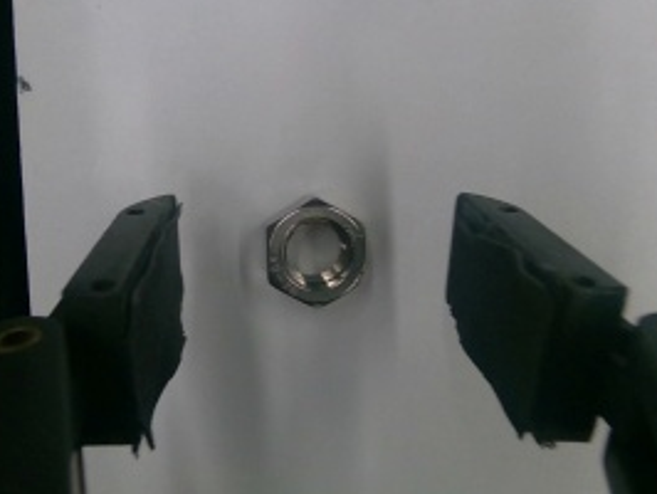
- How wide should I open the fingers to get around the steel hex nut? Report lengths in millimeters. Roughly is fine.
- Approx. 21 mm
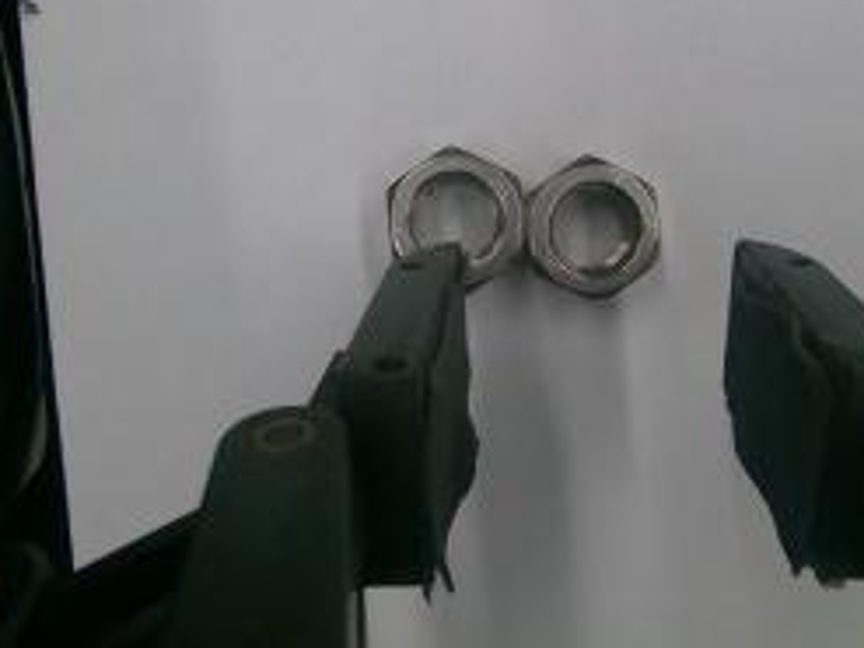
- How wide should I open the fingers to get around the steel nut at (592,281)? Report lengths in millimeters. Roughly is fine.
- Approx. 21 mm
